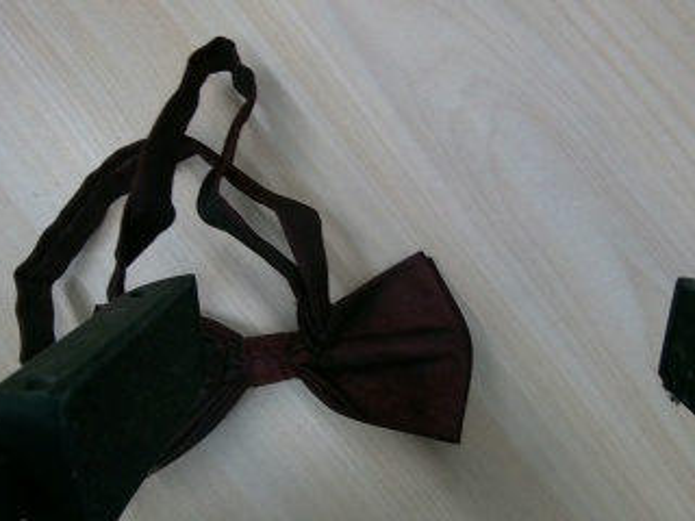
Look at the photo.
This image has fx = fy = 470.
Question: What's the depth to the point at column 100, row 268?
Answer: ~16.7 cm

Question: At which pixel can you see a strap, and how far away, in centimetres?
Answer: column 163, row 176, 13.0 cm

